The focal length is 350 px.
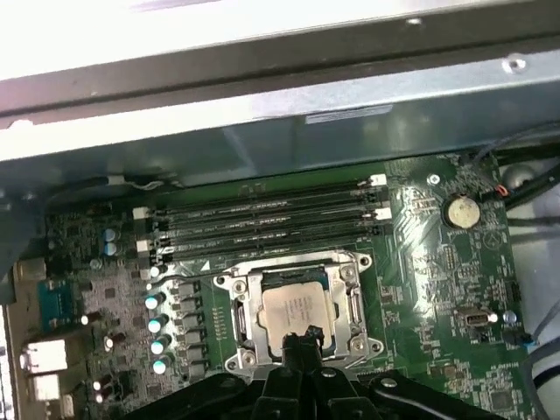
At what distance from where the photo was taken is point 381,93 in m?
0.08

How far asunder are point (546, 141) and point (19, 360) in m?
0.36

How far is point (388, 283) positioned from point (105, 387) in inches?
7.69

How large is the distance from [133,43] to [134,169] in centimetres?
10.4

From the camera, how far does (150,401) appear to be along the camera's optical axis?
22.9cm

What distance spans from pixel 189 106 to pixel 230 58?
0.01 metres

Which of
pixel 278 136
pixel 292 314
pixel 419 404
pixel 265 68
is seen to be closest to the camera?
pixel 265 68

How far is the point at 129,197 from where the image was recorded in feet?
0.77

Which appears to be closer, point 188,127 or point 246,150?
point 188,127

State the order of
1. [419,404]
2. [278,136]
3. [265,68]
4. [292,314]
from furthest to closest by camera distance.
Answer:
[292,314] → [278,136] → [419,404] → [265,68]

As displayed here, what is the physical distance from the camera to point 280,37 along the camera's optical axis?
79mm

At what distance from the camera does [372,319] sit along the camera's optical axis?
0.23m

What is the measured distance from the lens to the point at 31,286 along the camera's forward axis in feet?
0.70

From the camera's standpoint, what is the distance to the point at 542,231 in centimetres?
24.0

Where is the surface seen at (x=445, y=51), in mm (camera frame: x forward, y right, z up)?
(78, 38, 37)

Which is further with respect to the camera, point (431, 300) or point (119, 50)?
point (431, 300)

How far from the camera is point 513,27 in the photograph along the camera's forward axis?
0.08 m

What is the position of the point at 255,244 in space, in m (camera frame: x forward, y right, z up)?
(0.228, -0.015, -0.019)

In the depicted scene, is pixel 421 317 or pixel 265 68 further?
pixel 421 317

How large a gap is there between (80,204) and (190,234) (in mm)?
75

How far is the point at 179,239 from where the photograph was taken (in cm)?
22.9

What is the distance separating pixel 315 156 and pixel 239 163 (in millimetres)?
41

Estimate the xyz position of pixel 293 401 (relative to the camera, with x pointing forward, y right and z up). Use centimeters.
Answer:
(9.3, 0.4, -5.0)
